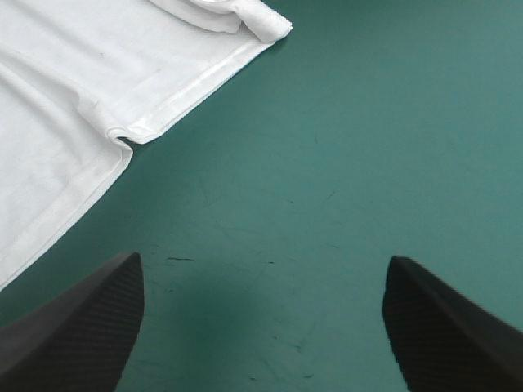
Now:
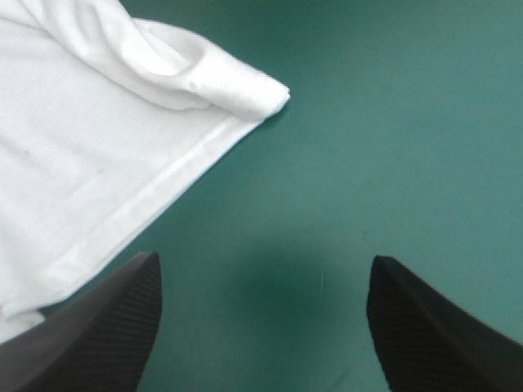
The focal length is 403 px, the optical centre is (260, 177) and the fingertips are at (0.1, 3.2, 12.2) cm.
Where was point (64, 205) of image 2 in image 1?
[133, 90]
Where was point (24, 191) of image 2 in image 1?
[101, 80]
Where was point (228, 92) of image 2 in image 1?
[257, 16]
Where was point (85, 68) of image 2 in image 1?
[143, 1]
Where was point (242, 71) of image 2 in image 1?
[263, 6]
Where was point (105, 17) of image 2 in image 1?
out of view
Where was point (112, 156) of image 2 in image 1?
[167, 60]
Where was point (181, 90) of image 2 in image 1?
[227, 12]
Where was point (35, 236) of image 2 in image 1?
[112, 109]
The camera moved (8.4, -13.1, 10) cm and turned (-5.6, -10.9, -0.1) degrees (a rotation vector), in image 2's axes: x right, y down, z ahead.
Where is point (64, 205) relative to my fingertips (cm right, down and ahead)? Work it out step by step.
Same point in image 1: (133, 90)
Lens distortion: small
With the camera's turn undone = (133, 90) rotated by (5.6, 10.9, 0.1) degrees = (212, 52)
Parallax in y = 52 - 205 = -153 px
Pixels from centre = 52 - 177 = -125 px
Depth = (focal length * move down - pixels from centre * move ahead) / parallax = (403 * (-13.1) - (-125) * 10) / (-153) = (-5279.3 - (-1250)) / (-153) = -4029.3 / (-153) = 26.3 cm
Right of the camera = (x - centre x) * depth / focal length = (64 - 260) * 26.3 / 403 = -12.8 cm
Down from the camera = (y - centre y) * depth / focal length = (205 - 177) * 26.3 / 403 = 1.8 cm
Offset = (right, down, depth) - fingertips = (-12.8, 1.8, 26.3) - (0.1, 3.2, 12.2) = (-12.9, -1.4, 14.1) cm
Would the fingertips close on that exact spot? no
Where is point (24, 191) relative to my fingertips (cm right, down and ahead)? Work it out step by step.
Same point in image 1: (101, 80)
Lens distortion: small
With the camera's turn undone = (101, 80) rotated by (5.6, 10.9, 0.1) degrees = (181, 43)
Parallax in x = 181 - 24 = 157 px
Pixels from centre = 181 - 260 = -79 px
Depth = (focal length * move right - pixels from centre * move ahead) / parallax = (403 * 8.4 - (-79) * 10) / 157 = (3385.2 - (-790)) / 157 = 4175.2 / 157 = 26.6 cm
Right of the camera ≈ -15.4 cm
Down from the camera ≈ 0.9 cm
Offset = (right, down, depth) - fingertips = (-15.4, 0.9, 26.6) - (0.1, 3.2, 12.2) = (-15.5, -2.3, 14.4) cm
Would the fingertips close on that exact spot? no
